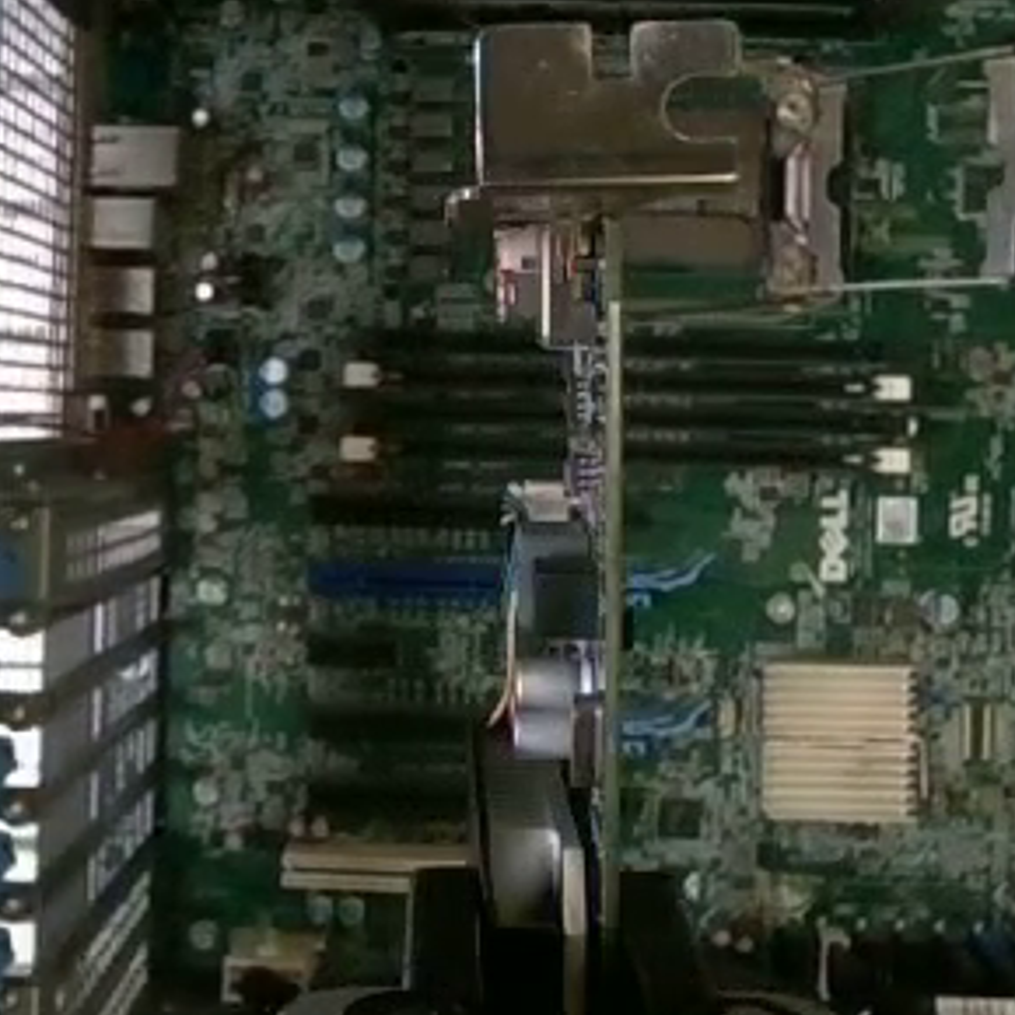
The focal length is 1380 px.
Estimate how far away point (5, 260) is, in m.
0.287
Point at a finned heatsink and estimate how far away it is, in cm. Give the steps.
Position in the image: (866, 750)
Edges: (840, 663), (840, 824)
Size in pixels = 824 - 663 = 161 px
Real size: about 4.5 cm
Depth = focal length * real size / size in pixels = 1380 * 4.5 / 161 = 38.6 cm
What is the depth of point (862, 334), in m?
0.397
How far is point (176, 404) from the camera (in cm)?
40.0
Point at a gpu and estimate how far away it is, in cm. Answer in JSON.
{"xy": [586, 684], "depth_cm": 13.6}
